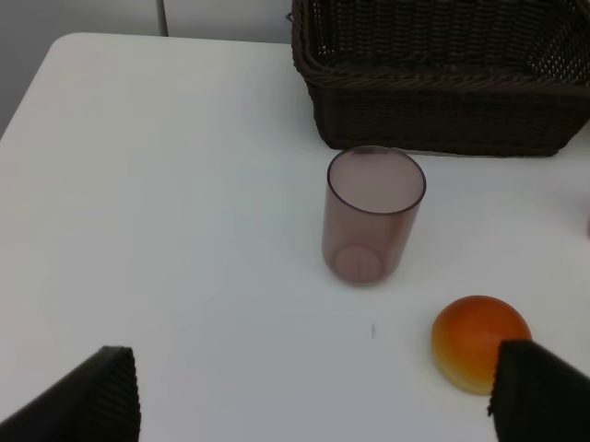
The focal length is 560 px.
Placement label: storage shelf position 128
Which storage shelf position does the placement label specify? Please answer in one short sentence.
The label specifies storage shelf position 128.
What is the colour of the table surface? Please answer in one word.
White
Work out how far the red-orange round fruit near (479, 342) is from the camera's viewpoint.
About 15.0 inches
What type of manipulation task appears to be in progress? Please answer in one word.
Picking
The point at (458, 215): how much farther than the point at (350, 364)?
About 4.0 inches
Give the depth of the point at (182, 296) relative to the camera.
About 17.5 inches
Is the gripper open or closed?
It is open.
